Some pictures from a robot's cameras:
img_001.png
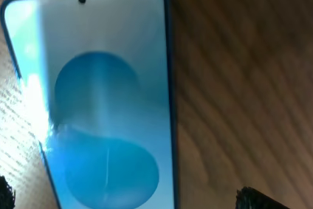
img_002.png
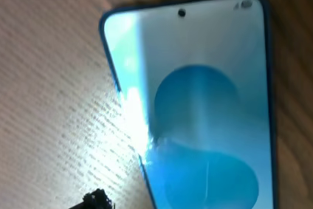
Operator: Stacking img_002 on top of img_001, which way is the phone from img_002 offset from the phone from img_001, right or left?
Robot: right
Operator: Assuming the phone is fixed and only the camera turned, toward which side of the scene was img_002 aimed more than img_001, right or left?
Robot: left
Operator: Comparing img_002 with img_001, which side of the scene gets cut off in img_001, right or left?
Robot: left
